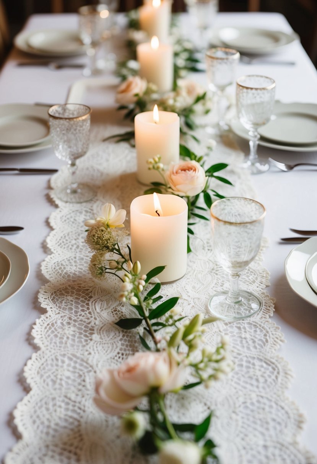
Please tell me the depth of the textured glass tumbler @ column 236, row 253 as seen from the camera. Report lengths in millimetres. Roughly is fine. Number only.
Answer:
910
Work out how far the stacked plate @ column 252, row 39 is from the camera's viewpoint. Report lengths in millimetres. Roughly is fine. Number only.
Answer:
1980
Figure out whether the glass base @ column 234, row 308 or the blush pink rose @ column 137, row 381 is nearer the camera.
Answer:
blush pink rose
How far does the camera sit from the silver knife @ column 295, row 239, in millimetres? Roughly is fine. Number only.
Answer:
1077
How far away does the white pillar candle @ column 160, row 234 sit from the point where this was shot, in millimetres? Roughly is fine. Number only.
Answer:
962
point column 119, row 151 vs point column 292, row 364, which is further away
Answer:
point column 119, row 151
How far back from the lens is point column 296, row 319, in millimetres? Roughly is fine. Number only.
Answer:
940
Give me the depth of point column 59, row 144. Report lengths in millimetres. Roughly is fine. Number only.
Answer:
1171
